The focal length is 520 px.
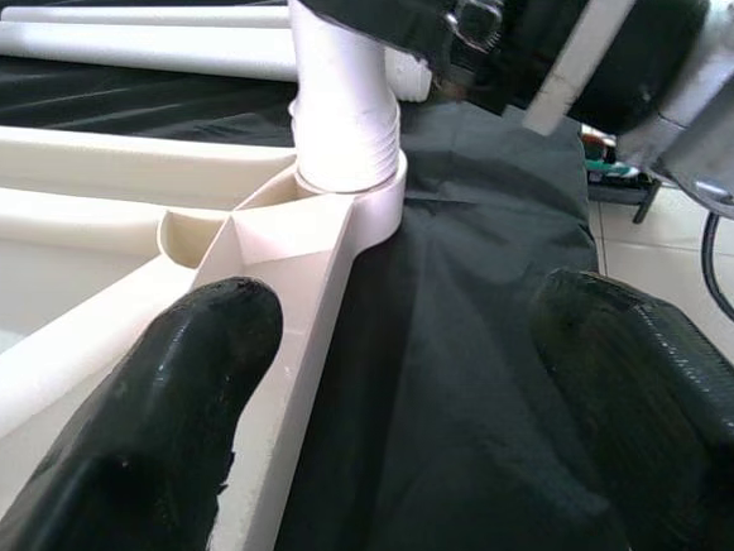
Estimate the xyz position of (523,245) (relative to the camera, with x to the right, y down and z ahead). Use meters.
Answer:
(0.089, -0.017, 0.292)

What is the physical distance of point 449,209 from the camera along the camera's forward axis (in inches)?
12.61

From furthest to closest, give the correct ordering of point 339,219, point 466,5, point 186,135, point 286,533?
point 186,135
point 339,219
point 286,533
point 466,5

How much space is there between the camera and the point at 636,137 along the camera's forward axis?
14.3cm

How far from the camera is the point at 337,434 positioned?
218mm

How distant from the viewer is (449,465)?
205mm

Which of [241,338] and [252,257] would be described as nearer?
[241,338]

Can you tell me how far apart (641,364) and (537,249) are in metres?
0.230

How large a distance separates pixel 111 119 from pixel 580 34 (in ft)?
1.344

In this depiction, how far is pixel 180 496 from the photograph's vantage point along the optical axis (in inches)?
2.37

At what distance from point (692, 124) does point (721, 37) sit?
0.021 metres

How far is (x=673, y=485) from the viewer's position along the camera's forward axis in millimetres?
64

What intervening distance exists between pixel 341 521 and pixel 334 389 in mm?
57

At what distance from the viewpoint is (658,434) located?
66 millimetres

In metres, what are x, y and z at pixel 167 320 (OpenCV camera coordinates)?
(-0.031, 0.007, 0.078)

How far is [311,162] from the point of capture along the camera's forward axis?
26.7 cm

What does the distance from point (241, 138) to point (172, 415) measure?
0.355 metres

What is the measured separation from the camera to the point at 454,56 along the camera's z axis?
0.135m

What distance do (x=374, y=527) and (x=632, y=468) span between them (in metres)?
0.144

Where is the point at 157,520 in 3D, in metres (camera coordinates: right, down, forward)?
(-0.024, 0.028, 0.058)

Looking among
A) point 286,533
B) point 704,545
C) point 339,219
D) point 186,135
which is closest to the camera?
point 704,545

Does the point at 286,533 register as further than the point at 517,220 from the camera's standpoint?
No

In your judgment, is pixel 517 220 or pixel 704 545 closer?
pixel 704 545
